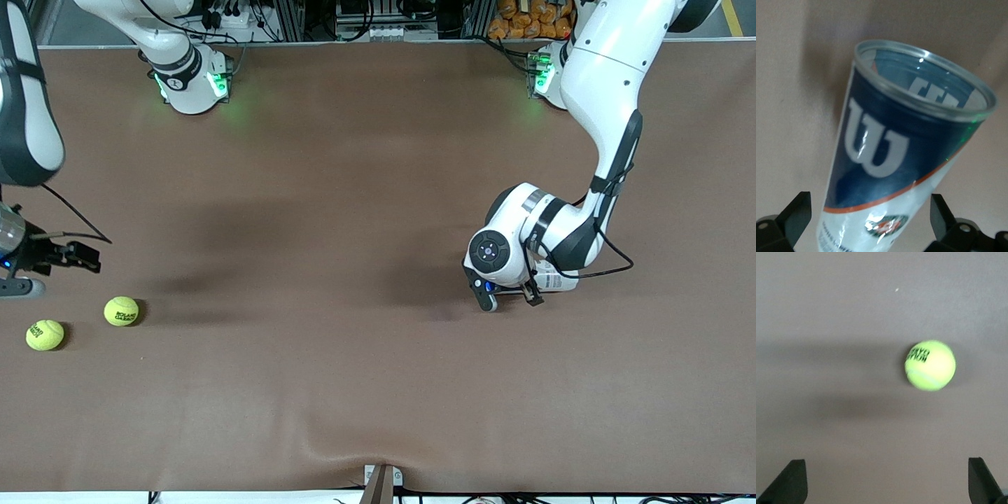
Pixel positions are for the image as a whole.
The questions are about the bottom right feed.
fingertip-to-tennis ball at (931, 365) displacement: Right: 4.5 centimetres, up: 3.5 centimetres and forward: 19.1 centimetres
